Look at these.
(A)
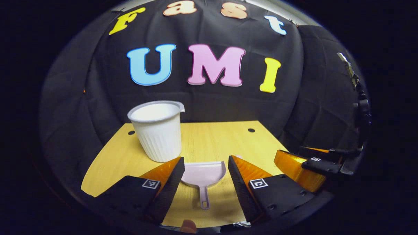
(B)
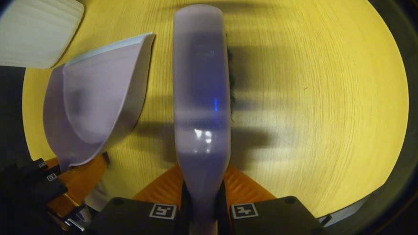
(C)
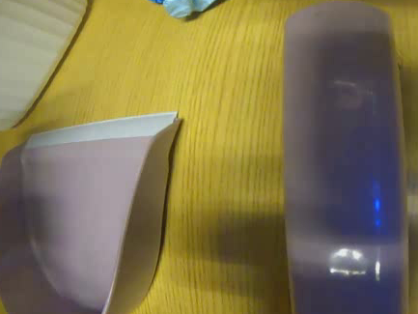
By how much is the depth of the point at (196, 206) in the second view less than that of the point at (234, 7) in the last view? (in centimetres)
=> 9.2
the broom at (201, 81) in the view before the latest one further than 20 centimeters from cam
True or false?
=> false
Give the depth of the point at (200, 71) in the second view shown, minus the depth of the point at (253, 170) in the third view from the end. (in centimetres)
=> -2.4
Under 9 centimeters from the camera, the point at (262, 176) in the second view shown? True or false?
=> false
